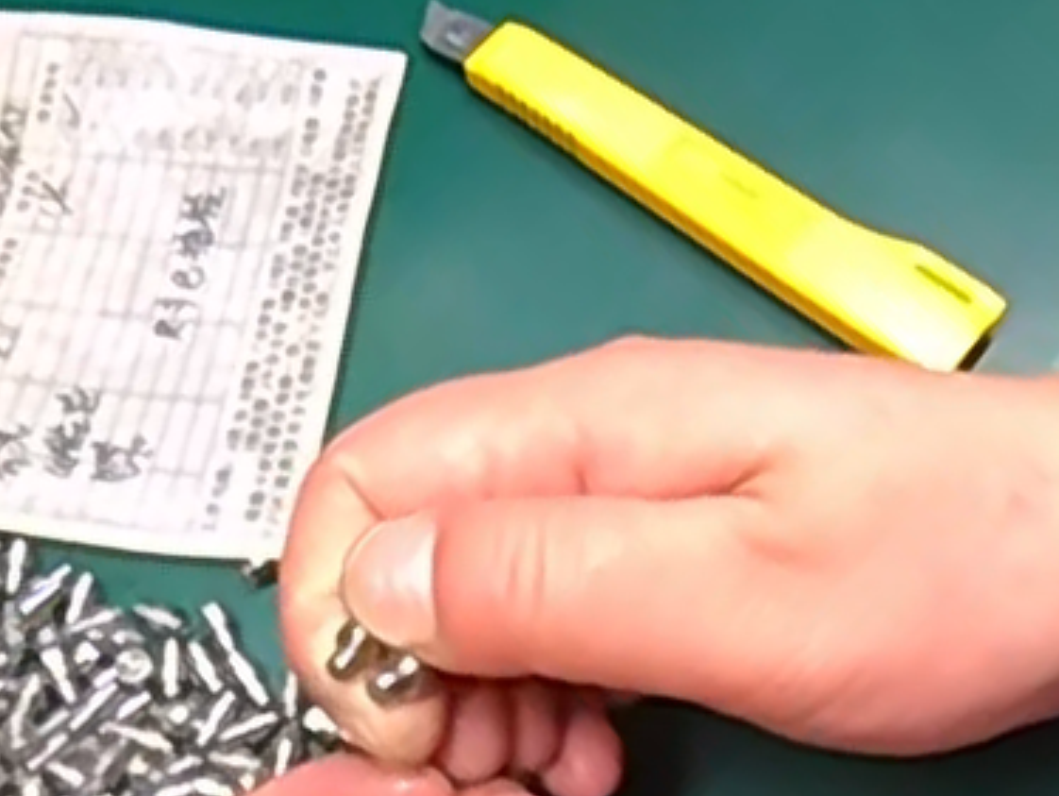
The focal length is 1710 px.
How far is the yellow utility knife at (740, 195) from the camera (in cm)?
32.7
